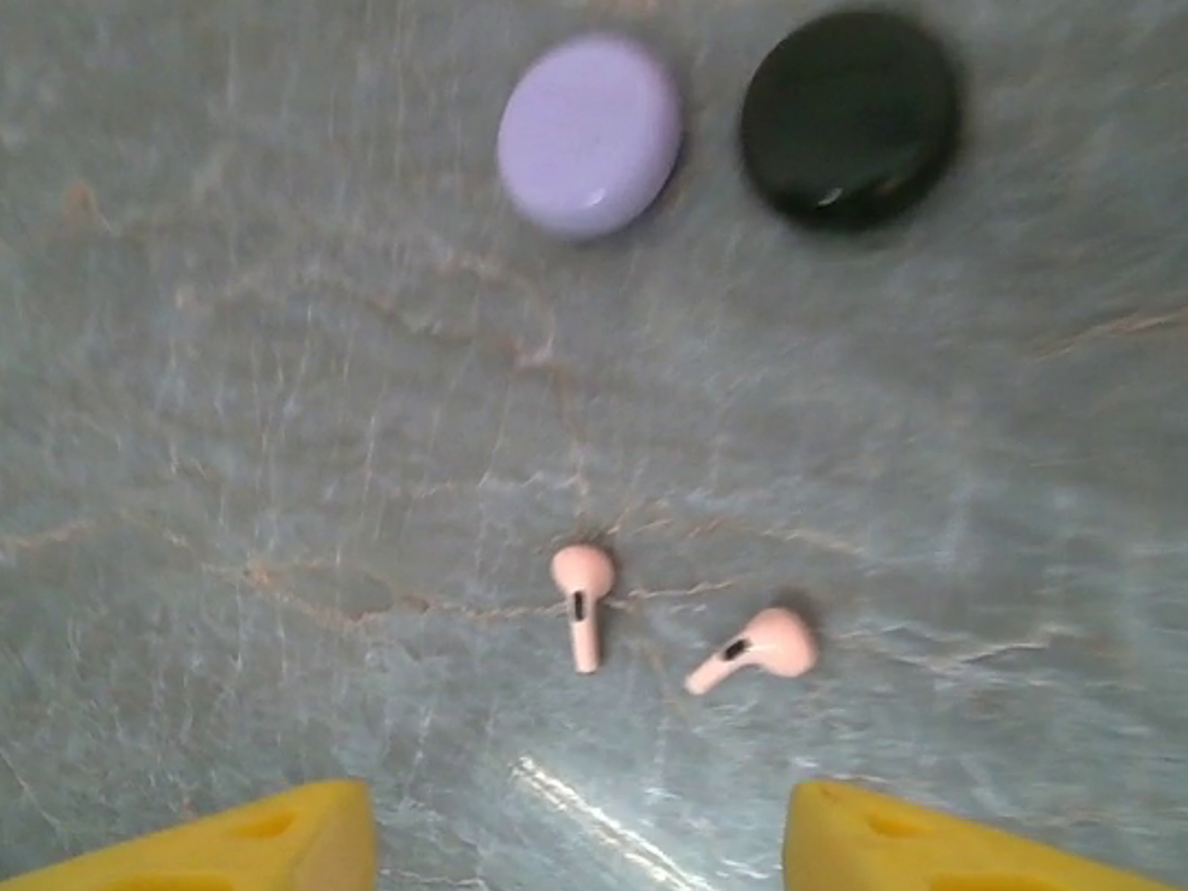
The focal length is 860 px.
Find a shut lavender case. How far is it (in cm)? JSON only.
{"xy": [591, 132], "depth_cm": 21.3}
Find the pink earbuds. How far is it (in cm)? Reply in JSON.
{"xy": [583, 603], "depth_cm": 21.8}
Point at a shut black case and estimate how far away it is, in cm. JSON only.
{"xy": [852, 117], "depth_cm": 18.3}
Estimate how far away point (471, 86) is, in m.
0.25
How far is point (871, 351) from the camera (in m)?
0.20
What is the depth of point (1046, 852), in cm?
7.2
